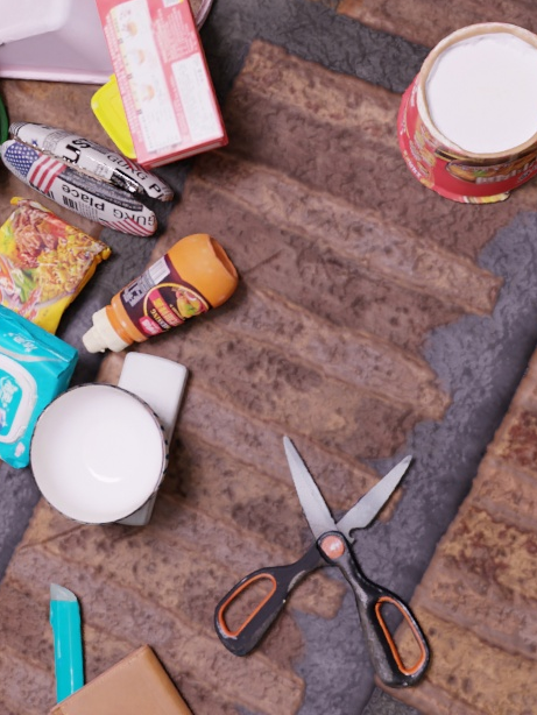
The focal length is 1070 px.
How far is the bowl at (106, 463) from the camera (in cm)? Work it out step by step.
Opposite edges: (98, 383), (98, 524)
Actual size ~ 12.0 cm
Size in the image = 524 - 383 = 141 px
Distance from the camera = focal length * actual size / size in the image = 1070 * 12.0 / 141 = 91.1 cm
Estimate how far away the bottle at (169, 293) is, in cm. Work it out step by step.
Opposite edges: (82, 339), (233, 264)
Actual size ~ 14.9 cm
Size in the image = sqrt((233 - 82)**2 + (339 - 264)**2) = 169 px
Distance from the camera = focal length * actual size / size in the image = 1070 * 14.9 / 169 = 94.3 cm
